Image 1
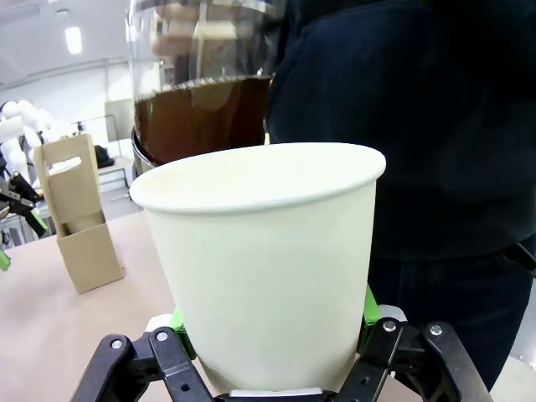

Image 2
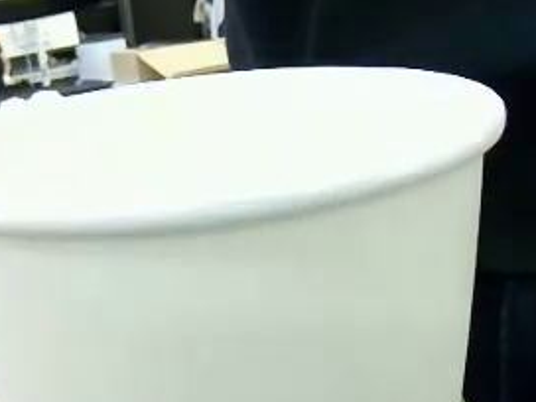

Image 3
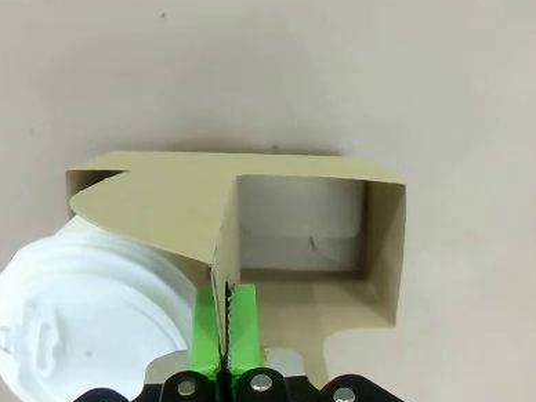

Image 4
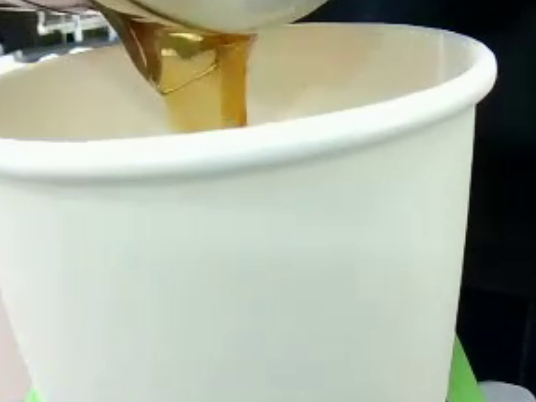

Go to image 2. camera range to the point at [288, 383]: 2.8 inches
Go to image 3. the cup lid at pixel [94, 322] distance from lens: 6.5 inches
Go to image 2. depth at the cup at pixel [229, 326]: 2.7 inches
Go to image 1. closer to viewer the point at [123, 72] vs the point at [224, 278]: the point at [224, 278]
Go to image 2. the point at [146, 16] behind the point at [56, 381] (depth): 249.7 inches
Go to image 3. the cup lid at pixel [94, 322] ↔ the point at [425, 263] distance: 11.8 inches
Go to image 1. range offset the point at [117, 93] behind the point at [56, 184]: 190.8 inches
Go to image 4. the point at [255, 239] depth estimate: 2.7 inches
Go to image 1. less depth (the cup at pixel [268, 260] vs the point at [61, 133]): the cup at pixel [268, 260]
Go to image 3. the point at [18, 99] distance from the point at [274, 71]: 8.1 inches
